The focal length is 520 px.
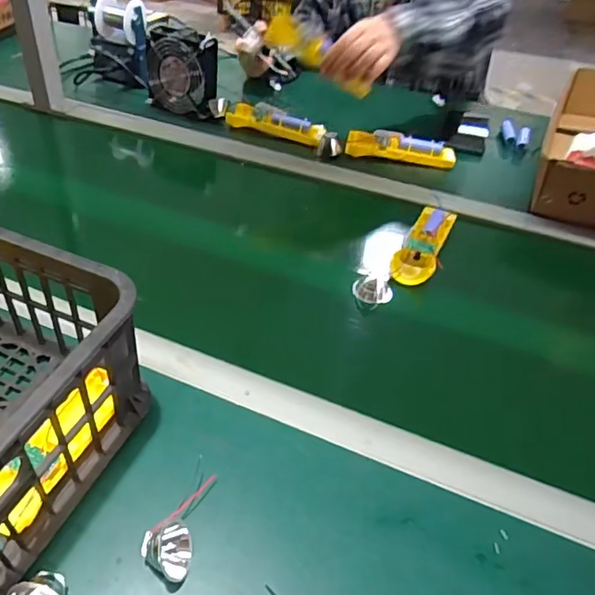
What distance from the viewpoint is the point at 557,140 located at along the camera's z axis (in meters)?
1.009

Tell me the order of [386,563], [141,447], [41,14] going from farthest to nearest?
[41,14]
[141,447]
[386,563]

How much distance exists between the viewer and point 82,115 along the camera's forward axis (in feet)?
3.005

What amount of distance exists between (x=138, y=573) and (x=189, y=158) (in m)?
0.836

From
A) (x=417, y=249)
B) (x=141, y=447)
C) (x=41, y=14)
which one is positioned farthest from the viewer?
(x=41, y=14)

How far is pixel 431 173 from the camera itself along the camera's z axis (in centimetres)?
88.8

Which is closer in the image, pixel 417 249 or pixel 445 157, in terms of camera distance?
pixel 417 249

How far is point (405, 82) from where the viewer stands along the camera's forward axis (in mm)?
1157

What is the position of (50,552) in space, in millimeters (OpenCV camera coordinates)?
(-189, 195, 355)

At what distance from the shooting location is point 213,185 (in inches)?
40.66

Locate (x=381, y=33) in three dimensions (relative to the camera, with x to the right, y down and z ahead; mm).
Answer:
(100, -343, 781)

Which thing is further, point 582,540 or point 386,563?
point 582,540

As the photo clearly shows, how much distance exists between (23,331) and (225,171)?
59.8 cm

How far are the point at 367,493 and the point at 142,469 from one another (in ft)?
0.634

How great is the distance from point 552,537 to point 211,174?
32.36 inches

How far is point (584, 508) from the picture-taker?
0.464 metres

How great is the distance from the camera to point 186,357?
53.2cm

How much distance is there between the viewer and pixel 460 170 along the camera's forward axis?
923mm

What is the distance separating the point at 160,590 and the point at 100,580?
0.046 meters

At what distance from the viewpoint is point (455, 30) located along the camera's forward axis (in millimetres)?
832

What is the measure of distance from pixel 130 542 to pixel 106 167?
0.863 metres

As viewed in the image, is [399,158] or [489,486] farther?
[399,158]

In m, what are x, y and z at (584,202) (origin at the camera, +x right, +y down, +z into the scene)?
(0.362, -0.115, 0.777)
